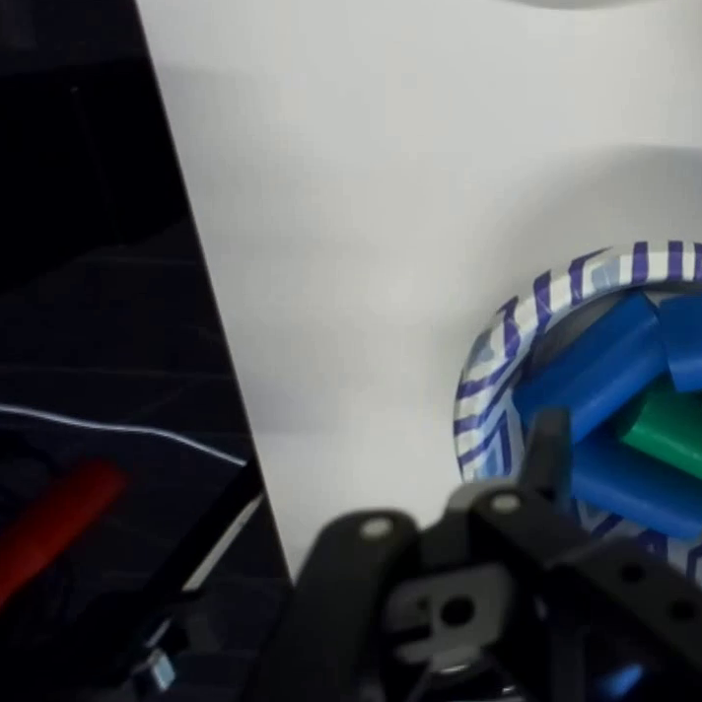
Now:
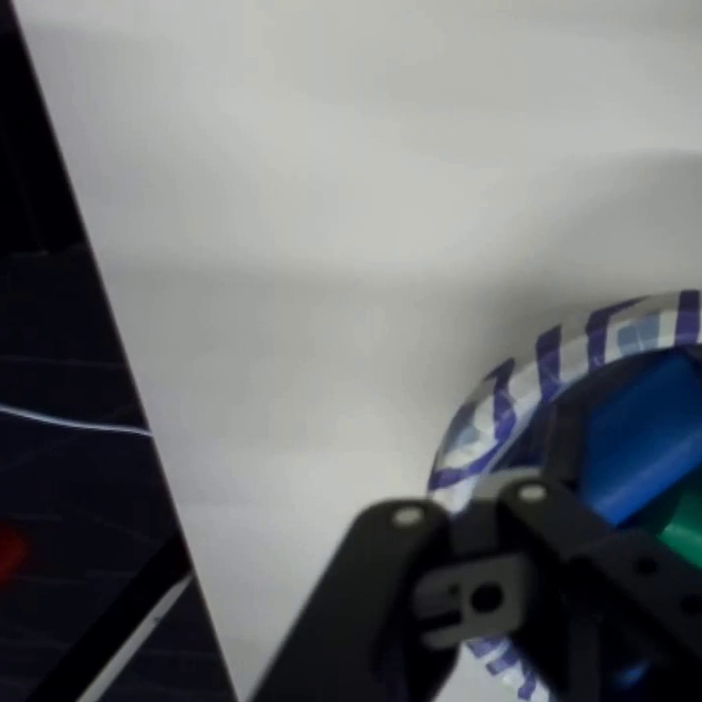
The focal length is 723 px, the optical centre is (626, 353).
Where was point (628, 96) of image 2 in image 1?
[594, 105]
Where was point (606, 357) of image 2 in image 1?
[583, 291]
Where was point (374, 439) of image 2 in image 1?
[409, 375]
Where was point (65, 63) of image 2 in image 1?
[182, 93]
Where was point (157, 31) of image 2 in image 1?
[250, 68]
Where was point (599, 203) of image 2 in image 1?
[576, 185]
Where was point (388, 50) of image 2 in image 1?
[419, 77]
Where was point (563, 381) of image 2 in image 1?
[553, 310]
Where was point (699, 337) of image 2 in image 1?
[649, 275]
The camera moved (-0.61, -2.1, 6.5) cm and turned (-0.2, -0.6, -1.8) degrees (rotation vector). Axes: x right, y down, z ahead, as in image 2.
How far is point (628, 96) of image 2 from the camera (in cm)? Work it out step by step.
Same point in image 1: (594, 105)
Lens distortion: small
Without the rotation = (594, 105) rotated by (0.2, 0.6, 1.8) degrees = (609, 101)
Disparity in x = 609 - 628 = -19 px
Pixels from centre = 609 - 626 = -17 px
Depth = (focal length * move right - pixels from centre * move ahead) / disparity = (723 * (-0.61) - (-17) * 6.5) / (-19) = (-441.03 - (-110.5)) / (-19) = -330.53 / (-19) = 17.4 cm
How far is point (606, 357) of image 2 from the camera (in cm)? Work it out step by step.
Same point in image 1: (583, 291)
Lens distortion: small
Without the rotation = (583, 291) rotated by (0.2, 0.6, 1.8) degrees = (593, 287)
Disparity in y = 287 - 357 = -70 px
Pixels from centre = 287 - 353 = -66 px
Depth = (focal length * move down - pixels from centre * move ahead) / disparity = (723 * (-2.1) - (-66) * 6.5) / (-70) = (-1518.3 - (-429)) / (-70) = -1089.3 / (-70) = 15.6 cm
